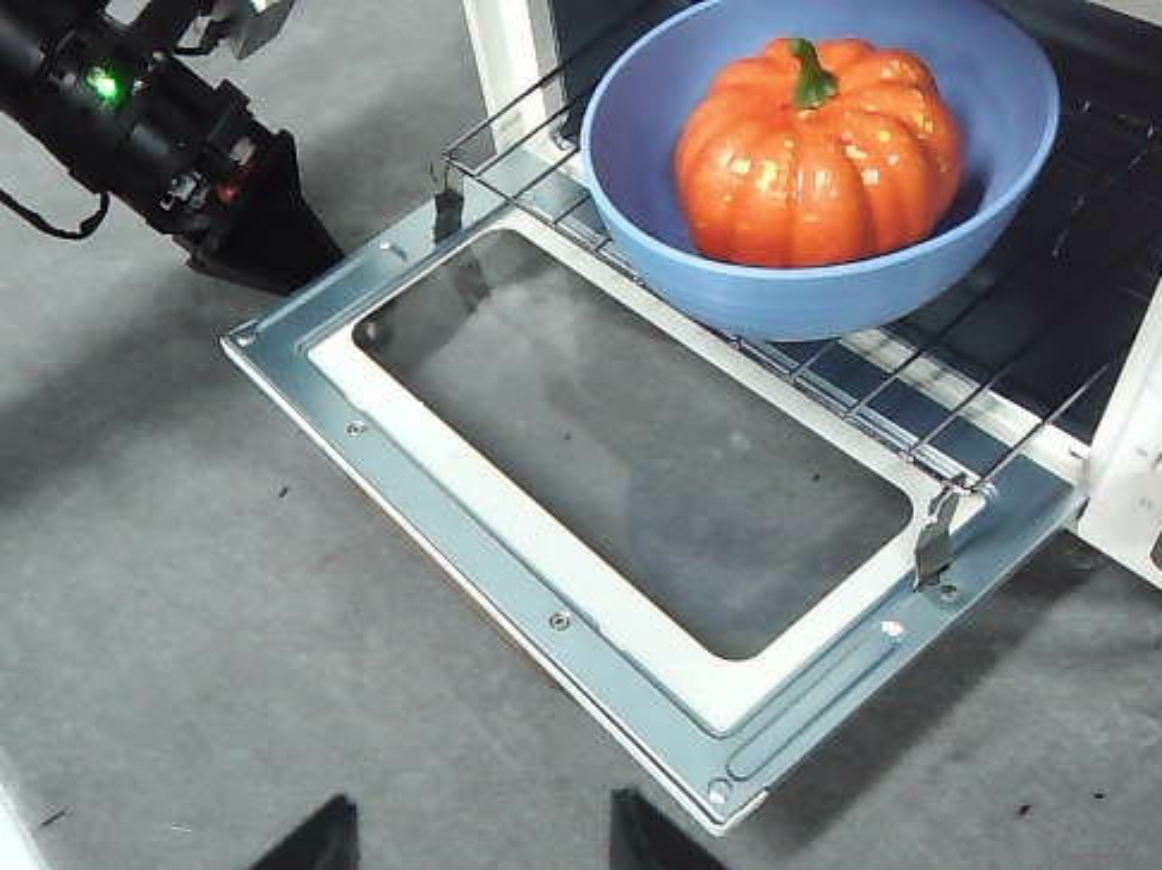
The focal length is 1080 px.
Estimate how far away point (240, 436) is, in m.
0.487
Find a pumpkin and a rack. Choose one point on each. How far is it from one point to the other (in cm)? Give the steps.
Pumpkin: at (818, 156), depth ≈ 30.4 cm
Rack: at (1077, 264), depth ≈ 30.0 cm
Offset in the image plane ≈ 7.7 cm
Depth offset = 30.4 - 30.0 = 0.4 cm
Total distance = sqrt(offset in the image plane^2 + depth offset^2) = sqrt(7.7^2 + 0.4^2) = 7.7 cm
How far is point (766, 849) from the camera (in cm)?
34.5
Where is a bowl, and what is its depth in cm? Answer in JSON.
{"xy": [993, 72], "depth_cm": 29.8}
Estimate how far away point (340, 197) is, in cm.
56.4
